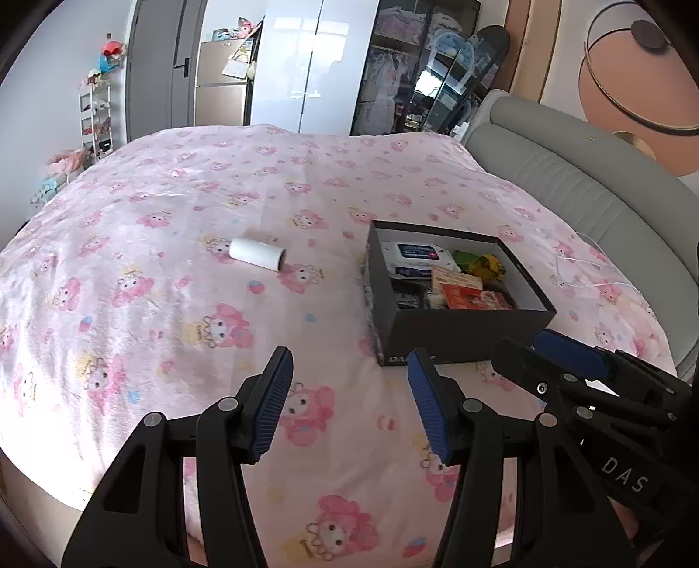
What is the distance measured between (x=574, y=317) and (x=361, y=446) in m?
0.507

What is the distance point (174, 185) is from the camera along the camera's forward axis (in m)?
0.643

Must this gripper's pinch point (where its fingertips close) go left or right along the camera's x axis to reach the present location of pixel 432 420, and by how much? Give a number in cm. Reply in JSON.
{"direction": "right", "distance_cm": 2.9}

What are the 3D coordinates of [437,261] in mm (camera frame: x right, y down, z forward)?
(165, -42, 472)

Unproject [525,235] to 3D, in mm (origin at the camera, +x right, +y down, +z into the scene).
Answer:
(519, -143, 653)

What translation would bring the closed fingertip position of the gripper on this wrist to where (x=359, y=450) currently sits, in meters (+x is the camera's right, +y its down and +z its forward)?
(0.013, 0.154, 0.134)

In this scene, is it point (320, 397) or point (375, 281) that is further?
point (375, 281)

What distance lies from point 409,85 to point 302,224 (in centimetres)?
183.0

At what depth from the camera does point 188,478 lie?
19.3cm

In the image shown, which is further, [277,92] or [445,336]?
[277,92]

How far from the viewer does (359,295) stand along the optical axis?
18.31 inches

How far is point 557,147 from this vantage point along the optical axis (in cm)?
74.5

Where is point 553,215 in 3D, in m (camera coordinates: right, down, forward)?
(0.711, -0.239, 0.704)

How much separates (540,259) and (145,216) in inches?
39.20

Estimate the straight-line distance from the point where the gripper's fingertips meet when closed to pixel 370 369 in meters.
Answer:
0.243

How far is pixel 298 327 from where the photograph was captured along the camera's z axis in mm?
382

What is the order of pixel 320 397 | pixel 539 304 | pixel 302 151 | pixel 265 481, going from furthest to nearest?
pixel 302 151
pixel 539 304
pixel 320 397
pixel 265 481

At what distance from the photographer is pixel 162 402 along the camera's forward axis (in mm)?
236

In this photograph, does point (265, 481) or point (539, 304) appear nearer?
point (265, 481)

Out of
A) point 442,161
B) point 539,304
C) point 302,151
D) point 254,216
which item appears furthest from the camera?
point 442,161

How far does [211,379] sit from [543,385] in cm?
32.7

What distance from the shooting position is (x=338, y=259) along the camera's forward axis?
1.734 ft

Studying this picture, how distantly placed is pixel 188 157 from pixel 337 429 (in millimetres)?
1022

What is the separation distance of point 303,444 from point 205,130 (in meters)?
1.332

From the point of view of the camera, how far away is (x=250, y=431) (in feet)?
0.217

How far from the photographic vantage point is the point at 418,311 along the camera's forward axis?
0.316 m

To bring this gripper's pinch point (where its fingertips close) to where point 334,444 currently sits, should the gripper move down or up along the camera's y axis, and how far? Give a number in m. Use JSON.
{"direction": "down", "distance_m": 0.146}
